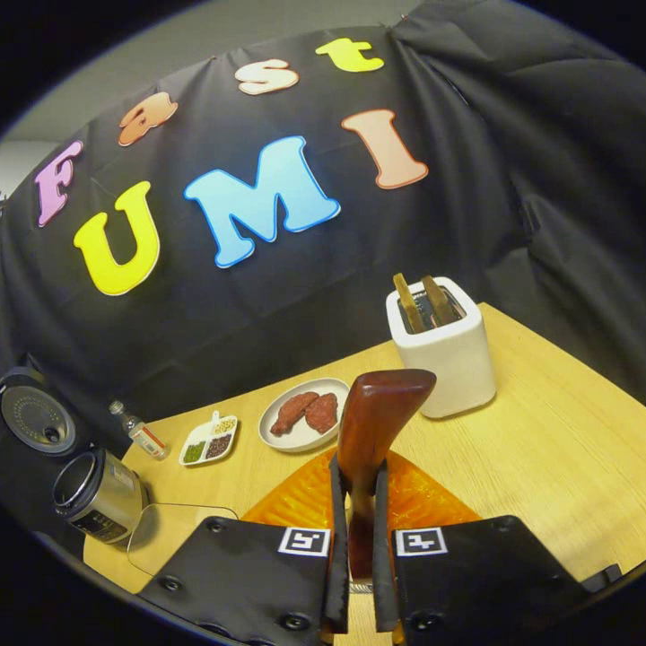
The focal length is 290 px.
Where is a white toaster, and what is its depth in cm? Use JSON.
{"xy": [446, 351], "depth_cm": 34.5}
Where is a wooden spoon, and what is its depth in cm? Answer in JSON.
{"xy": [373, 431], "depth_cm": 9.8}
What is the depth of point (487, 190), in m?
0.697
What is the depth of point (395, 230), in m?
0.746
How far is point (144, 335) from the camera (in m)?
0.716
